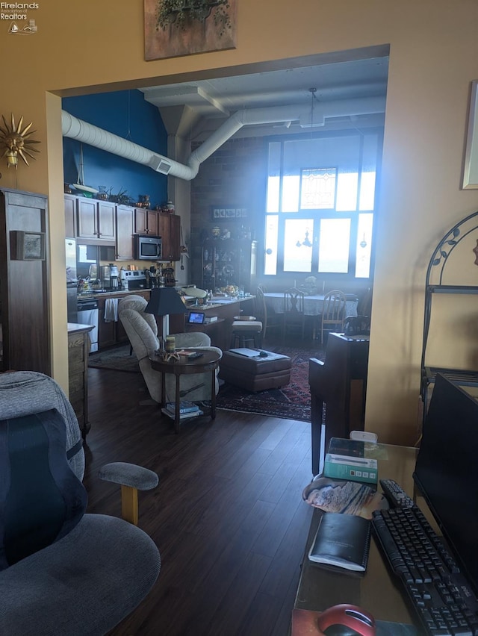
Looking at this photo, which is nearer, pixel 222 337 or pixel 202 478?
pixel 202 478

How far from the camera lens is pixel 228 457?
10.6 ft

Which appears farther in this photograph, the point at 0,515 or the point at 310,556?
the point at 0,515

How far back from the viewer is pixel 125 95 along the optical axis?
296 inches

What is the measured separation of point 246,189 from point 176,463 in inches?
286

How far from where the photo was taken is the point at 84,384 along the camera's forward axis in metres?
3.50

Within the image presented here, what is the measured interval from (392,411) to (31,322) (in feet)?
8.39

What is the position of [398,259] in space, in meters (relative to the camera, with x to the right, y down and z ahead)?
(0.86, -0.32, 2.36)

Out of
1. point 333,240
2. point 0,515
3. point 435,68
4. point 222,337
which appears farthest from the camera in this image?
point 333,240

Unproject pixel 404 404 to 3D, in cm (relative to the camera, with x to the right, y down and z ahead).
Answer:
(91, 47, 241)

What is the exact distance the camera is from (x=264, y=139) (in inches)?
358

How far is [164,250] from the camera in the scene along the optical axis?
8688 millimetres

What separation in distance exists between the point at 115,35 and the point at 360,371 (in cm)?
265

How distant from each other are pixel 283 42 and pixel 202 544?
9.06 ft

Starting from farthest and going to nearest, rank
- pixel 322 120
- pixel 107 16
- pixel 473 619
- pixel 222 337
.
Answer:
pixel 322 120 > pixel 222 337 > pixel 107 16 > pixel 473 619

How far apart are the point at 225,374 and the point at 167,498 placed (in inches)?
92.2

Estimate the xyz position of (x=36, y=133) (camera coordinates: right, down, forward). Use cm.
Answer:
(-148, -134, 319)

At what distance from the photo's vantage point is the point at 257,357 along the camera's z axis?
15.9ft

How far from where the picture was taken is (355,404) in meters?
2.58

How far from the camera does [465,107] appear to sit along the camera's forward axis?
2174 mm

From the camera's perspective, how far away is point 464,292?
2129mm

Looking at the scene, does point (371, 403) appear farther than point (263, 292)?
No

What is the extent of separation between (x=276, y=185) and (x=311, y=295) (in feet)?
8.42
